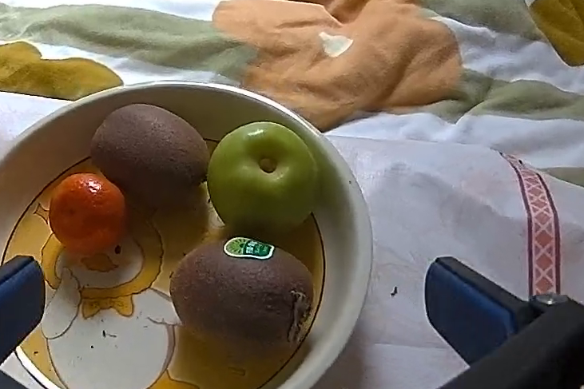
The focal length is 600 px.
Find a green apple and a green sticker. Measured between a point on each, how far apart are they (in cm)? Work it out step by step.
Green apple: at (263, 176), depth ≈ 26.0 cm
Green sticker: at (241, 248), depth ≈ 24.4 cm
Difference across the image ≈ 3.0 cm
Depth difference = 26.0 − 24.4 = 1.6 cm
Distance = √(difference across the image² + depth difference²) = √(3.0² + 1.6²) = 3.4 cm
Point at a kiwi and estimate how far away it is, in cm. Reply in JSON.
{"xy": [245, 291], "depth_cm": 22.8}
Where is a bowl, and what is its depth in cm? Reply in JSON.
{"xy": [112, 356], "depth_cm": 25.4}
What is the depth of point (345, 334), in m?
0.23
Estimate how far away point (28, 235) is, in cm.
30.1
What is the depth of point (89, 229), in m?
0.27
